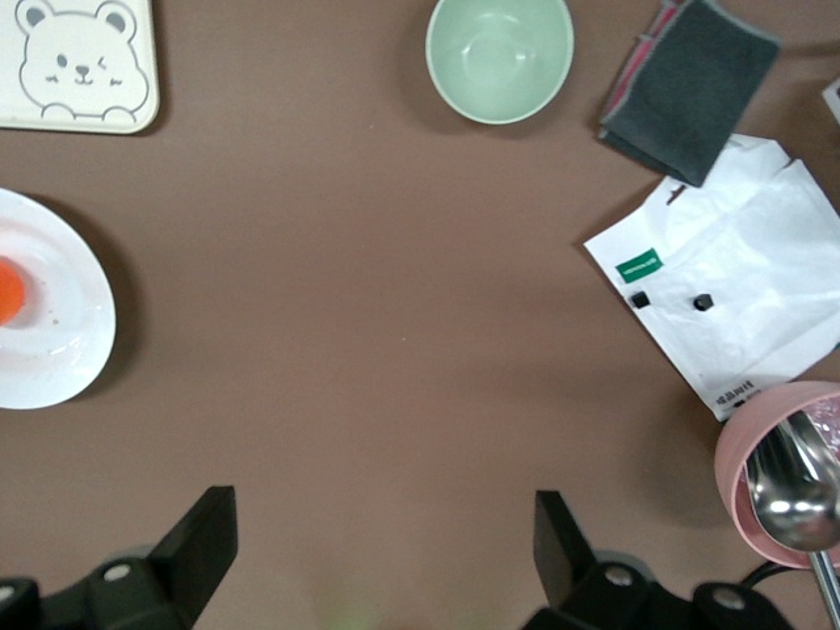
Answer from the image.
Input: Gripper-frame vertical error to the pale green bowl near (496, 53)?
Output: 263mm up
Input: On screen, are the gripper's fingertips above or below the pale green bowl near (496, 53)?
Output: below
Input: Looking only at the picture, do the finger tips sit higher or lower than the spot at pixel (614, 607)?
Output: higher
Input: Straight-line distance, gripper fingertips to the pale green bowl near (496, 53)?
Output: 426mm
